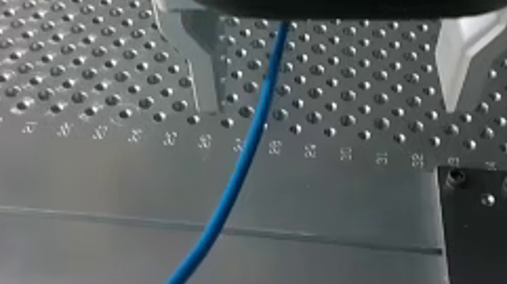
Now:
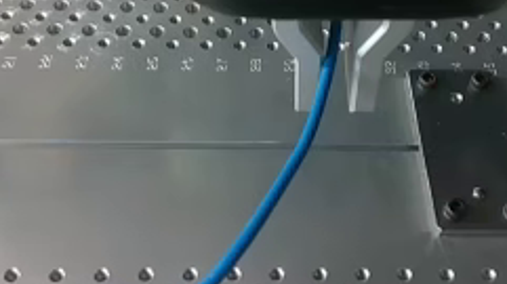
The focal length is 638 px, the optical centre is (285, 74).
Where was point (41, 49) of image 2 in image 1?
[62, 116]
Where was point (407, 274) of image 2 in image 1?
out of view
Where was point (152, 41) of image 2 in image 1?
[173, 115]
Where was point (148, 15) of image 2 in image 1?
[172, 89]
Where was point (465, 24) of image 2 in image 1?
[503, 120]
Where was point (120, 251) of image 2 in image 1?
out of view
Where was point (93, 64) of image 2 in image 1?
[111, 135]
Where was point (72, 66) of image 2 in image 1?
[90, 135]
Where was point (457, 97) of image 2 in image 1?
[488, 200]
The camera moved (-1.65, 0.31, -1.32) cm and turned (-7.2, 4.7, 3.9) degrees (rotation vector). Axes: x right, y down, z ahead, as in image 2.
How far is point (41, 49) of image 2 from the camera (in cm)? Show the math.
In image 1: (62, 116)
Lens distortion: small
Without the rotation = (62, 116) rotated by (7.2, -4.7, -3.9) degrees = (3, 53)
Disparity in x = 3 − 41 = -38 px
Pixels from centre = 3 − 285 = -282 px
Depth = (focal length × move right − pixels from centre × move ahead) / disparity = (638 × (-1.65) − (-282) × (-1.32)) / (-38) = (-1052.7 − 372.24) / (-38) = -1424.94 / (-38) = 37.5 cm
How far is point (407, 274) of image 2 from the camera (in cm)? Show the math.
In image 1: out of view, so can't triangulate
Depth ≈ 30.1 cm
